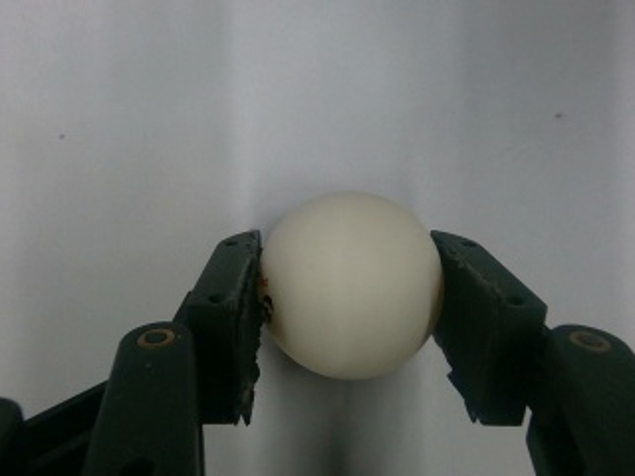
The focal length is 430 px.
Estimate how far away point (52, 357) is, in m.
0.12
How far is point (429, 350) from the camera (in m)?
0.12
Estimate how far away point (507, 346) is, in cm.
6.4
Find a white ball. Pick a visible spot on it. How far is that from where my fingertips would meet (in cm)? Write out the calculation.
Where the fingertips would meet: at (344, 266), depth ≈ 11.4 cm
White ball: at (350, 256), depth ≈ 7.1 cm
Forward = object depth - fingertip depth = 7.1 - 11.4 = -4.3 cm
Right of the fingertips ≈ -0.3 cm
Down from the fingertips ≈ -0.4 cm
Total distance = √(forward² + right² + down²) = √((-4.3)² + (-0.3)² + (-0.4)²) = 4.3 cm
